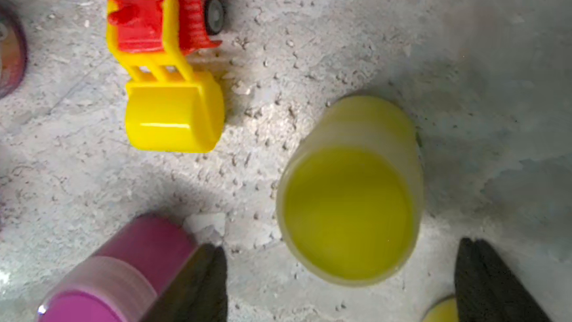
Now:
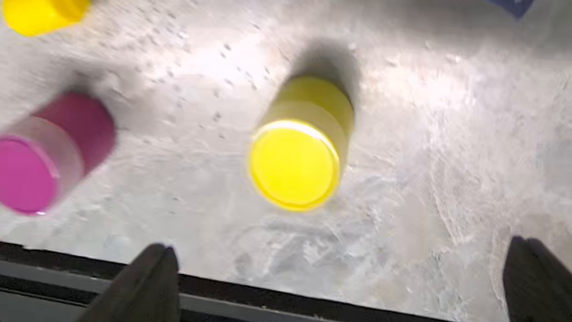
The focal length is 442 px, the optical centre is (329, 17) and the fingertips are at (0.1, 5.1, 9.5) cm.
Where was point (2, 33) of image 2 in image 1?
[98, 120]
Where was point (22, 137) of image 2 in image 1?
[102, 296]
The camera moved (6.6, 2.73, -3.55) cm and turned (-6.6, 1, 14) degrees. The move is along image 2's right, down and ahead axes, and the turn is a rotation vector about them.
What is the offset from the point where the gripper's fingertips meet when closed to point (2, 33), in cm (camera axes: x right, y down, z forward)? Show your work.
Same point in image 1: (98, 120)
Lens distortion: small
Without the rotation = (98, 120) rotated by (6.6, -1, -14) degrees = (120, 121)
Parallax in x = 120 - 2 = 118 px
Pixels from centre = 120 - 329 = -209 px
Depth = (focal length · move right - pixels from centre · move ahead) / parallax = (442 · 6.6 - (-209) · (-3.55)) / 118 = (2917.2 - 741.95) / 118 = 2175.25 / 118 = 18.4 cm
Right of the camera = (x - centre x) · depth / focal length = (2 - 329) · 18.4 / 442 = -13.6 cm
Down from the camera = (y - centre y) · depth / focal length = (33 - 17) · 18.4 / 442 = 0.7 cm
From the fingertips = (right, down, depth) - fingertips = (-13.6, 0.7, 18.4) - (0.1, 5.1, 9.5) = (-13.7, -4.4, 8.9) cm
Between the fingers? no
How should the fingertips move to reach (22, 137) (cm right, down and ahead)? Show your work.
Same point in image 1: (102, 296)
Lens distortion: small
Without the rotation = (102, 296) rotated by (6.6, -1, -14) degrees = (172, 275)
Parallax in x = 172 - 22 = 150 px
Pixels from centre = 172 - 329 = -157 px
Depth = (focal length · move right - pixels from centre · move ahead) / parallax = (442 · 6.6 - (-157) · (-3.55)) / 150 = (2917.2 - 557.35) / 150 = 2359.85 / 150 = 15.7 cm
Right of the camera ≈ -11.0 cm
Down from the camera ≈ 4.0 cm
From the fingertips = (right, down, depth) - fingertips = (-11.0, 4.0, 15.7) - (0.1, 5.1, 9.5) = (-11.1, -1.1, 6.2) cm
Between the fingers? no
